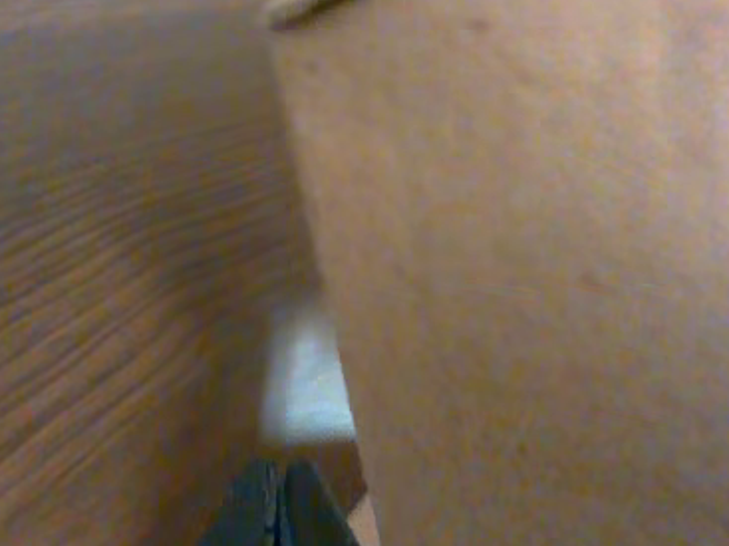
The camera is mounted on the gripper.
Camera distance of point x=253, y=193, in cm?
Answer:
22.9 centimeters
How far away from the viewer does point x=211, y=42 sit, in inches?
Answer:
8.8 inches
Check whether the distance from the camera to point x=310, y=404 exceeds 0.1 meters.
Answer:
yes
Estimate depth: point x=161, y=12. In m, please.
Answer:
0.205 meters
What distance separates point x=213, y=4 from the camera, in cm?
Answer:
22.9 centimeters
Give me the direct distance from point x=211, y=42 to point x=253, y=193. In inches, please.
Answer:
2.2 inches
